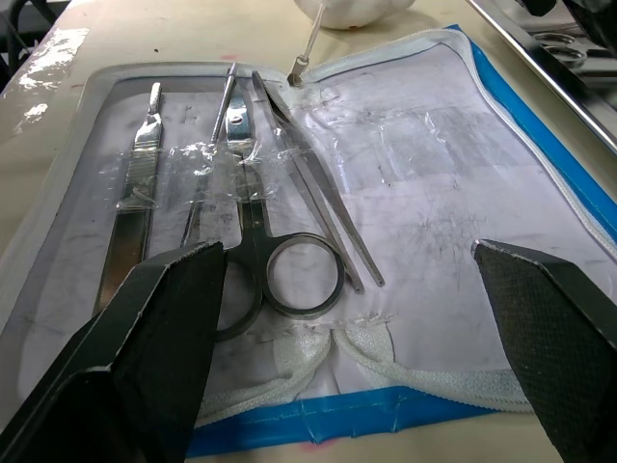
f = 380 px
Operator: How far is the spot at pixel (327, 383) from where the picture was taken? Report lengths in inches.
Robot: Maybe 3.3 inches.
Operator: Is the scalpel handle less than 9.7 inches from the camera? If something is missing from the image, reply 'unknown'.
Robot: yes
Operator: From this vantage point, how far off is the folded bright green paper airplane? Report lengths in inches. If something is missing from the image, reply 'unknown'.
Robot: unknown
